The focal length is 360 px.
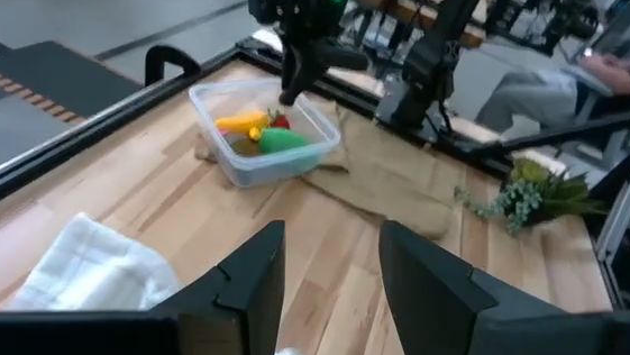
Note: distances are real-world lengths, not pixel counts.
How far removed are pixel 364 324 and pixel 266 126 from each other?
0.991ft

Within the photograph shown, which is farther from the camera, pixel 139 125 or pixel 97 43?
pixel 97 43

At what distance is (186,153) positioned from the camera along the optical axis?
0.499 meters

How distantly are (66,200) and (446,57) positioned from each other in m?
0.584

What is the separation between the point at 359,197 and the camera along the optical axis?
530 mm

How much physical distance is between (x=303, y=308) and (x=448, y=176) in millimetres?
378

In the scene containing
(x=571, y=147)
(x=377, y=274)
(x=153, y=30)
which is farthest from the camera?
(x=153, y=30)

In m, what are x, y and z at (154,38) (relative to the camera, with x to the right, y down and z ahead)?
(-1.119, -0.965, 2.487)

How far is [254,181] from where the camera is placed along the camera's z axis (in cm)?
47.3

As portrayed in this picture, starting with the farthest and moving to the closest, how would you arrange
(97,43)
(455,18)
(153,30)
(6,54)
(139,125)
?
(153,30) → (97,43) → (6,54) → (455,18) → (139,125)

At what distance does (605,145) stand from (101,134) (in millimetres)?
772

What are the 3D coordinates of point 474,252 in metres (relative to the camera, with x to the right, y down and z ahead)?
(0.225, 0.106, 0.519)

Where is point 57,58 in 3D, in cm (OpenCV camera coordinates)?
(-145.7, -67.1, 200.0)

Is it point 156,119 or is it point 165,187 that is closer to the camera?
point 165,187

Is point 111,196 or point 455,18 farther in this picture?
point 455,18

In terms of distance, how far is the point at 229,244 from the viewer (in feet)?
1.347

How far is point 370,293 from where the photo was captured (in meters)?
0.417

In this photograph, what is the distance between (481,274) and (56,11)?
3.159 meters

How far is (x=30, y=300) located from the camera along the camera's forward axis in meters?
0.276

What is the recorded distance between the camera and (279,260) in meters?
0.086

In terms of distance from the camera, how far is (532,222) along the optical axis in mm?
572

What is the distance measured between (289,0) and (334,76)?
1.272ft

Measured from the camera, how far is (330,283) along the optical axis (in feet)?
1.351
